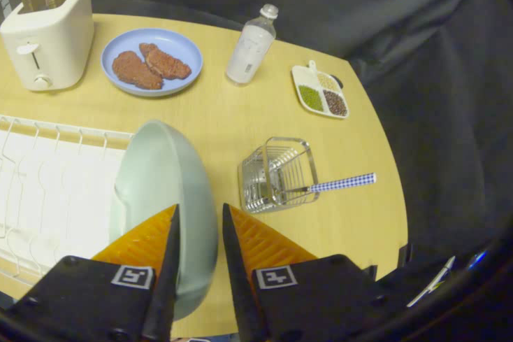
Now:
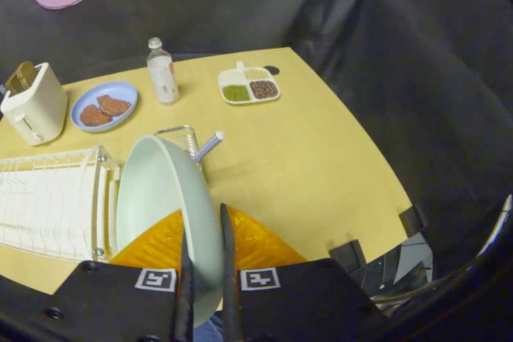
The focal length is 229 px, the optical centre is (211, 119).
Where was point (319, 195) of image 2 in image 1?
[362, 225]
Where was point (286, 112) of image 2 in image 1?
[349, 136]
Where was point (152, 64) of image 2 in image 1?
[249, 34]
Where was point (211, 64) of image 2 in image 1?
[282, 52]
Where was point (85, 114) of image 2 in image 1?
[121, 62]
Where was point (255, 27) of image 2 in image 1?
[327, 29]
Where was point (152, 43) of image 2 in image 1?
[267, 11]
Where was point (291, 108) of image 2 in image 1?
[354, 133]
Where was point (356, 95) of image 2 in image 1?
hidden
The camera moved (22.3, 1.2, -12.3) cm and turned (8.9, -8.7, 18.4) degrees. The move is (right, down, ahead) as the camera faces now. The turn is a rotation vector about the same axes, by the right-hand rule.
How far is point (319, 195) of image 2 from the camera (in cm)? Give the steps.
Match in image 1: (362, 225)
Lens distortion: too large to triangulate
Depth by eye ≈ 37.9 cm
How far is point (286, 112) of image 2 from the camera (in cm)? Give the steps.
Match in image 1: (349, 136)
Lens distortion: too large to triangulate
Depth by eye ≈ 54.7 cm
